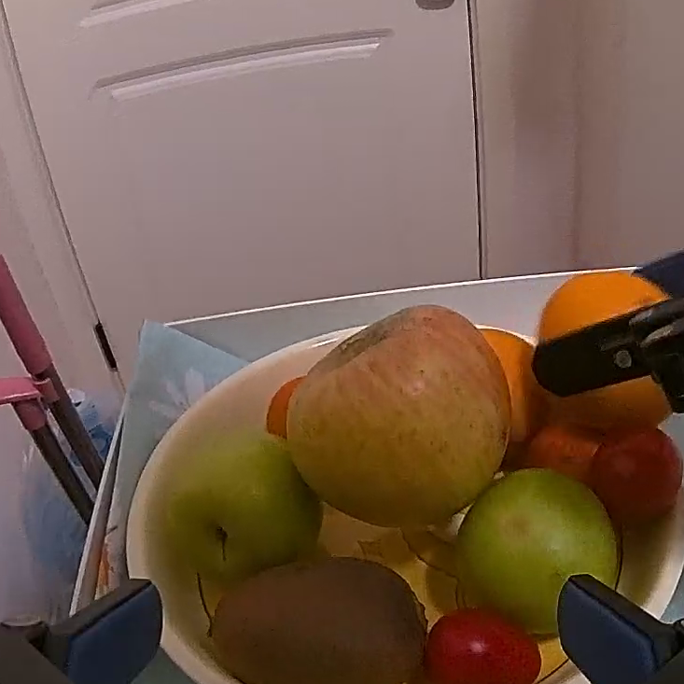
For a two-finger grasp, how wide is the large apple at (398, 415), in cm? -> 7 centimeters
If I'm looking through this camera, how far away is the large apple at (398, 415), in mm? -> 189 millimeters
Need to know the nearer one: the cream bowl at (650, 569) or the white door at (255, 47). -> the cream bowl
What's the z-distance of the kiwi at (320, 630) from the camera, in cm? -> 19 centimeters
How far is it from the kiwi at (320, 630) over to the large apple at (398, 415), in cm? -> 6 centimeters
